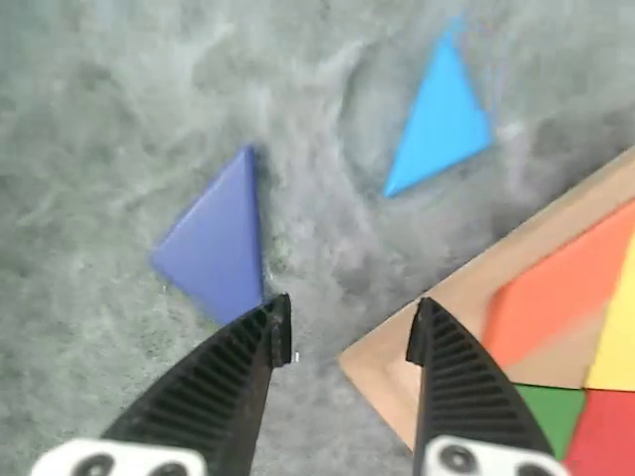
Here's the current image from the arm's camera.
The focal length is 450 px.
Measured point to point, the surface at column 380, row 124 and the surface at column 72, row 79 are 0.091 m apart.
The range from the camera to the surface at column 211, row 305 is 0.149 m.
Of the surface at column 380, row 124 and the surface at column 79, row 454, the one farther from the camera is the surface at column 380, row 124.
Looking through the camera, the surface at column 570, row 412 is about 0.161 m away.
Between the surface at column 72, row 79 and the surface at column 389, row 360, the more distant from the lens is the surface at column 389, row 360.
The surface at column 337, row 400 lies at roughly 0.164 m from the camera.
